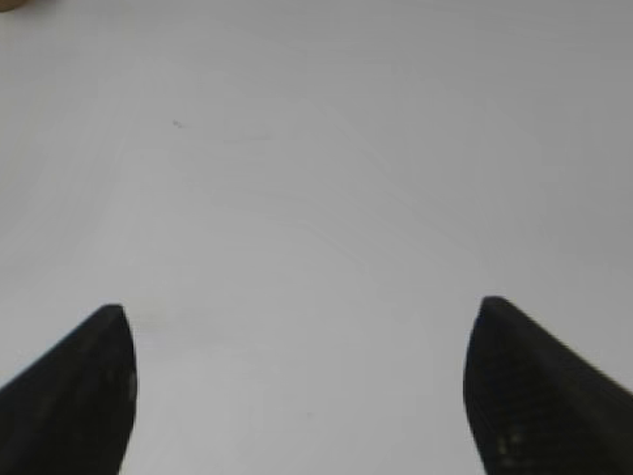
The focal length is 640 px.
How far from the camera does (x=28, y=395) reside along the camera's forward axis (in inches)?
3.32

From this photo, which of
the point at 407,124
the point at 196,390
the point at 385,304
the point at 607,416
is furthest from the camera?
the point at 407,124

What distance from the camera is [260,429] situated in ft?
1.057

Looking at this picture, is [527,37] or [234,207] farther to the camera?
[527,37]

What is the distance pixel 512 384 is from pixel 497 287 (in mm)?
275

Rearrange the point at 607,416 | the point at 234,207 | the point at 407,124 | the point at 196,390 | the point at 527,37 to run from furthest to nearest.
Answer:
the point at 527,37 → the point at 407,124 → the point at 234,207 → the point at 196,390 → the point at 607,416

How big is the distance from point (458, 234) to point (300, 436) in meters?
0.154

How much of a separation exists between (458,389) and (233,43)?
12.44 inches

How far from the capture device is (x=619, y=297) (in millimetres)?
364

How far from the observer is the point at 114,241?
390 millimetres

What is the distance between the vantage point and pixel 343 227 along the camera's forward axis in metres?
0.395

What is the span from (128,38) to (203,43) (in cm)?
6.0

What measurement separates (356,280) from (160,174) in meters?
0.151

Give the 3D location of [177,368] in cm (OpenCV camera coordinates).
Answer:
(-7.4, 6.9, 34.1)

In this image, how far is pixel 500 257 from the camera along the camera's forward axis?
381 mm

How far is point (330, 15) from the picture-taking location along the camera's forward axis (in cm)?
52.1

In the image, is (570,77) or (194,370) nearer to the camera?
(194,370)

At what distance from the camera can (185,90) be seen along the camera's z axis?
47.0 cm

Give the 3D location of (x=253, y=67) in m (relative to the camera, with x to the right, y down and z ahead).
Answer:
(-0.048, -0.129, 0.484)

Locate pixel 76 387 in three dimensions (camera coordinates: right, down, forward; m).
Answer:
(-0.033, 0.021, 0.089)

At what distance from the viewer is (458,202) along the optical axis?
40.6cm

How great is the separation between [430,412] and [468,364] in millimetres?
216

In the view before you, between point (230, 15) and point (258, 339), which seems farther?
point (230, 15)
